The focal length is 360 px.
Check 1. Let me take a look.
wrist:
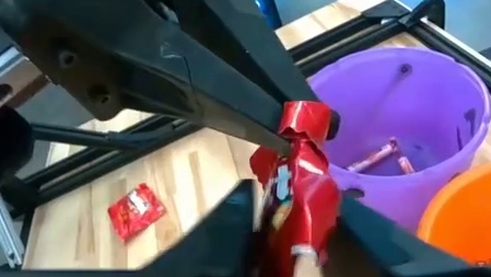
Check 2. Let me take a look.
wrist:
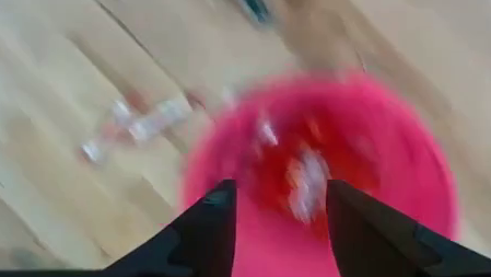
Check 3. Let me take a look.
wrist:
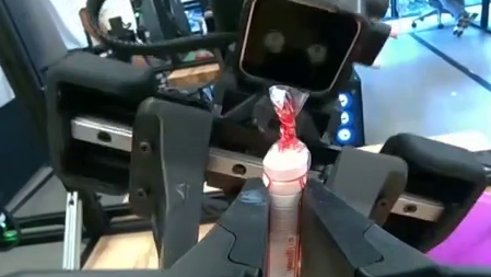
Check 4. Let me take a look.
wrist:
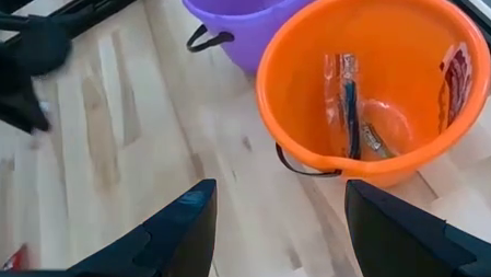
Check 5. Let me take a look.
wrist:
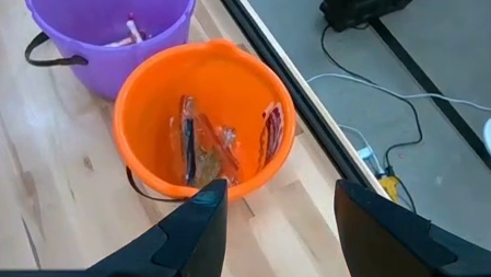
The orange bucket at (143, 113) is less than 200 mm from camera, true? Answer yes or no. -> No
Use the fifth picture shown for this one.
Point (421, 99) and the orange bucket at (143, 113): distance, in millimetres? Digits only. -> 1562
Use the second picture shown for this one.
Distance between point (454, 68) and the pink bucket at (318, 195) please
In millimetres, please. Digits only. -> 141
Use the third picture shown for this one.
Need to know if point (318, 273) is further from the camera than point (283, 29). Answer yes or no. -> No
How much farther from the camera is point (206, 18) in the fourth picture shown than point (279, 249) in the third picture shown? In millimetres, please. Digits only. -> 249
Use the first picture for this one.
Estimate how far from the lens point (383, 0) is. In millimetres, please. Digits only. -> 661
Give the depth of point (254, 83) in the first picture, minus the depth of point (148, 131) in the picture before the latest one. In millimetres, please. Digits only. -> -397
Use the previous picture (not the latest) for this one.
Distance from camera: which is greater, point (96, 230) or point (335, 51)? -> point (96, 230)
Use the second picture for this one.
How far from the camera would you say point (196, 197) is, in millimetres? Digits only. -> 208
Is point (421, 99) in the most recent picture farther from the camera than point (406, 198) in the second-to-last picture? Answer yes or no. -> Yes
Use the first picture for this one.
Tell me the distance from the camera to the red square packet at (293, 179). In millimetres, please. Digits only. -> 80
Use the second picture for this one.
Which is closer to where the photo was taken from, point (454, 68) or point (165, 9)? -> point (454, 68)
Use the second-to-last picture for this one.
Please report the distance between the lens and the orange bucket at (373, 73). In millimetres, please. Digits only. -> 353
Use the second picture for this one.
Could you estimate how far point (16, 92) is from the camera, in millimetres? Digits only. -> 350
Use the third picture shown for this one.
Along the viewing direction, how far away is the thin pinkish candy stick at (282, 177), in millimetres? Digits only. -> 93
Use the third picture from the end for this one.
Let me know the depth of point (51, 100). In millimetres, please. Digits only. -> 145
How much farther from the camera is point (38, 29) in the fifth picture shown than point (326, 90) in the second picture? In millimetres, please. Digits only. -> 337
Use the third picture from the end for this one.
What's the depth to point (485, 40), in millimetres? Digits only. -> 3751
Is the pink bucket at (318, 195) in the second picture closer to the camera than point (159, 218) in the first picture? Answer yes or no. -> Yes
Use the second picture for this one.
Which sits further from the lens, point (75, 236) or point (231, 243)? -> point (75, 236)
